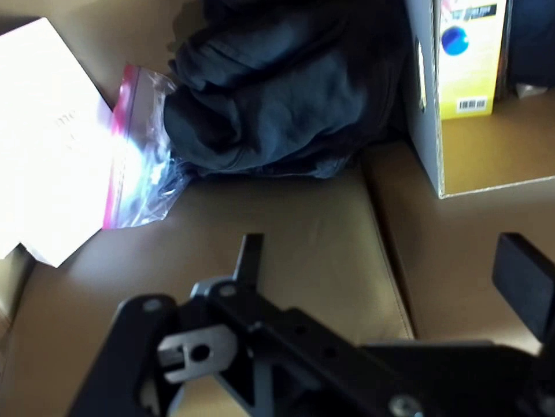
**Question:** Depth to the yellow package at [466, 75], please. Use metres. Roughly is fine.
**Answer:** About 0.74 metres.

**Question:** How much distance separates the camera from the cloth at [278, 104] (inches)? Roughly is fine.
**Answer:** The cloth at [278, 104] sits about 24 inches away.

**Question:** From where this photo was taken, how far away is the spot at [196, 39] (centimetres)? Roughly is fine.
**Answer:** Maybe 62 centimetres.

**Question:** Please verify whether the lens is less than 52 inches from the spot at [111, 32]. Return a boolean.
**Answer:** True

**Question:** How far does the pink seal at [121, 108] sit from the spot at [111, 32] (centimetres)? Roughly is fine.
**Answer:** Around 12 centimetres.

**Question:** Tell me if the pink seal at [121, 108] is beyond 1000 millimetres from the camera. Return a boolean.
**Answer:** False

